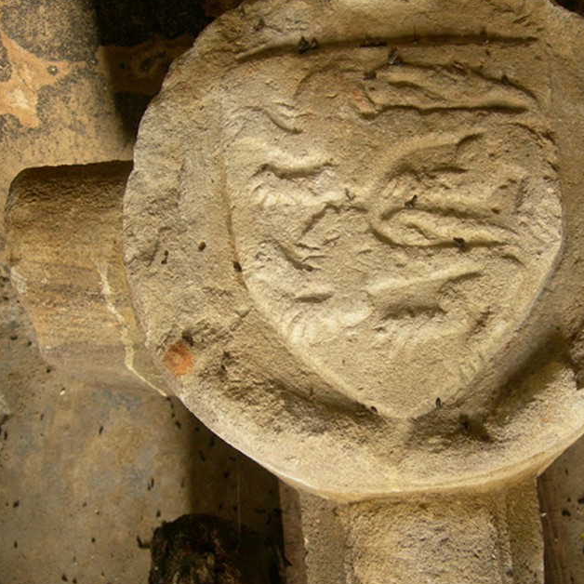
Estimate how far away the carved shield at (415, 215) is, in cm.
90.0
